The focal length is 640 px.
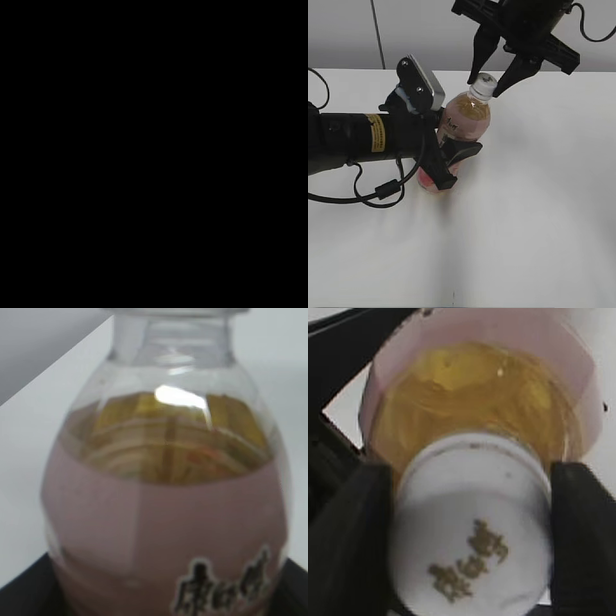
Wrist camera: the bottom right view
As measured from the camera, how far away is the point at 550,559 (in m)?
0.115

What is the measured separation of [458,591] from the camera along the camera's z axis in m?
0.117

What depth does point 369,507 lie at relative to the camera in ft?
0.330

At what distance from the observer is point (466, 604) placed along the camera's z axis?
0.385ft

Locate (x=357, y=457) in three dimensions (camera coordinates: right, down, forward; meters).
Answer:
(-0.035, -0.002, 0.217)

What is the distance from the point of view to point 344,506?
10.1cm

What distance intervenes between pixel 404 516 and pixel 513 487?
0.020 metres

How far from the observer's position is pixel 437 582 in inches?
4.59

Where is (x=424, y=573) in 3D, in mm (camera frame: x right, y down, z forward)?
(-6, 19, 116)

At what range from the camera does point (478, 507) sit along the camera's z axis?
4.42 inches

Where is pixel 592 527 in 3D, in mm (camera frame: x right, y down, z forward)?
(19, 9, 93)

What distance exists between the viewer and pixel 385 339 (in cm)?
19.1

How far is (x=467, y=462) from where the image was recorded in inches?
4.53
